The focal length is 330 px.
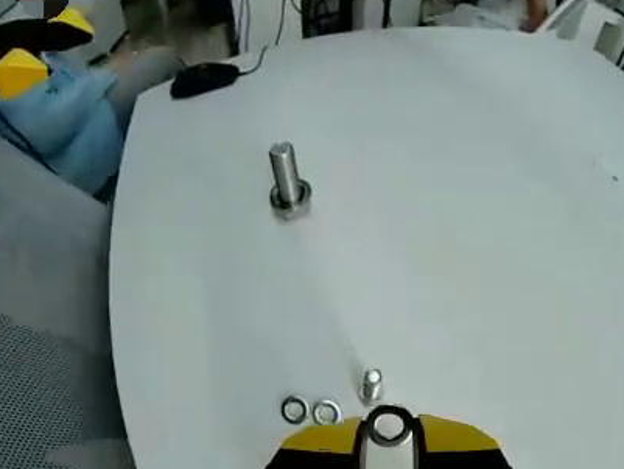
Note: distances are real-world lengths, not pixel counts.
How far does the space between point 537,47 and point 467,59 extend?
298mm

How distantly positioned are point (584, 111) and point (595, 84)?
20.4 cm

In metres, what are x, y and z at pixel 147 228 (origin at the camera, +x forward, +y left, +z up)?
(0.308, 0.170, 0.011)

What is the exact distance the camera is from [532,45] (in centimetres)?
55.4

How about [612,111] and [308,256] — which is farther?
[612,111]

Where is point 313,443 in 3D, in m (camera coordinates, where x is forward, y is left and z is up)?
(0.083, 0.002, -0.061)

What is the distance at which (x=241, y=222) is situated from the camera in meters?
0.294

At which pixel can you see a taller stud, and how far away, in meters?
(285,179), 0.260 meters

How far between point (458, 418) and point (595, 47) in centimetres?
389.3

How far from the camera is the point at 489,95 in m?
0.396

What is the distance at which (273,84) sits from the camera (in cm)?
44.3

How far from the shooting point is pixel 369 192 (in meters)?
0.298

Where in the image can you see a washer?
(389, 427)

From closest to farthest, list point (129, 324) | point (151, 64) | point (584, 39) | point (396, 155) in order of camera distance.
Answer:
point (129, 324)
point (396, 155)
point (151, 64)
point (584, 39)

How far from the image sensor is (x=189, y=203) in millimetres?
318

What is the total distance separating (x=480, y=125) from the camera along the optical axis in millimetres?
351

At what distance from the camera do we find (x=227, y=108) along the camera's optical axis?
16.46 inches

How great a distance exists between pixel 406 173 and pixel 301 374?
0.209 metres
